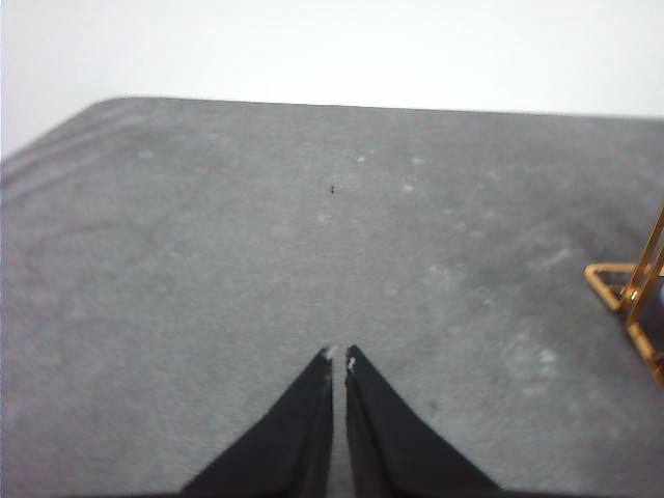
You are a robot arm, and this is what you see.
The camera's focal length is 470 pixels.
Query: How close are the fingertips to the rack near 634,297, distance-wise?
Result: 26.7 cm
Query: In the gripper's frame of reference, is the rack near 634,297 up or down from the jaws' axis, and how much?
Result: down: 6.7 cm
